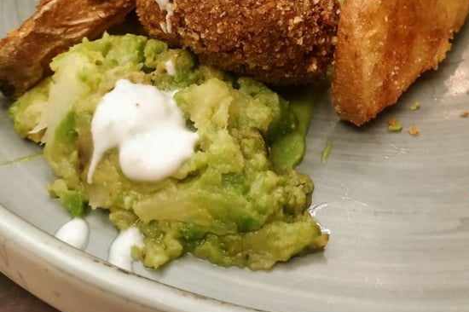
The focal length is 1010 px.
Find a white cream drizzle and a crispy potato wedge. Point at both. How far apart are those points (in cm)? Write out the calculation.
White cream drizzle: at (141, 131), depth ≈ 25.2 cm
Crispy potato wedge: at (404, 6), depth ≈ 29.0 cm
Difference in the image plane ≈ 7.6 cm
Depth difference = 29.0 − 25.2 = 3.8 cm
Straight-line distance = √(difference in the image plane² + depth difference²) = √(7.6² + 3.8²) = 8.5 cm
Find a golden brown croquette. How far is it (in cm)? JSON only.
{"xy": [248, 16], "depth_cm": 26.9}
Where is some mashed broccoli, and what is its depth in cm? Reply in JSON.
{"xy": [209, 183], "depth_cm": 24.7}
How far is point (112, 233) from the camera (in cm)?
24.8
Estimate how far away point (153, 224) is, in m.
0.246
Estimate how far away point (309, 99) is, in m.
0.288
